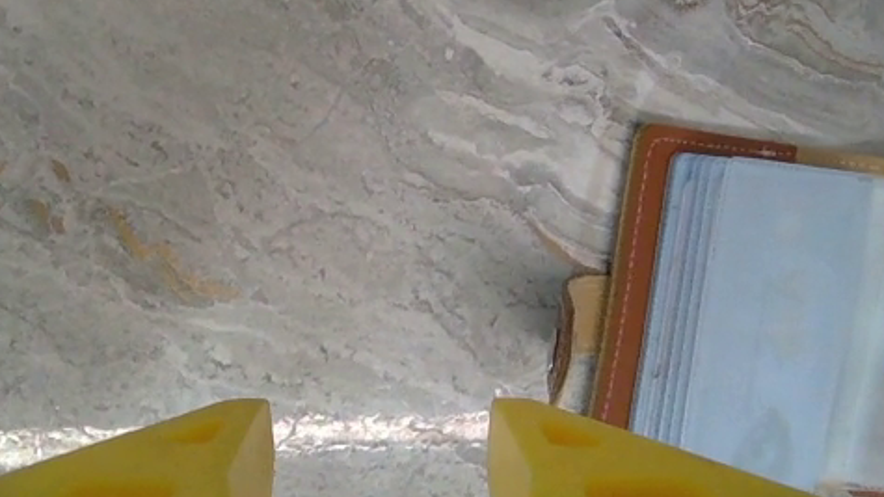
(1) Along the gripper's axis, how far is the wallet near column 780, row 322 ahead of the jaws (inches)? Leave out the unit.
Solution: 3.8
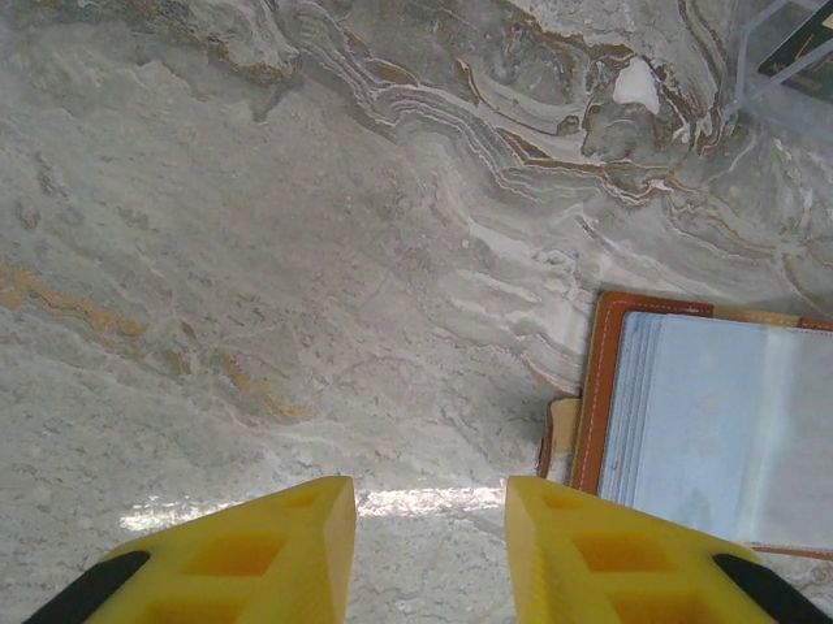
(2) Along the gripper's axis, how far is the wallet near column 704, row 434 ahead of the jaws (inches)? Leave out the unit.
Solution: 3.7
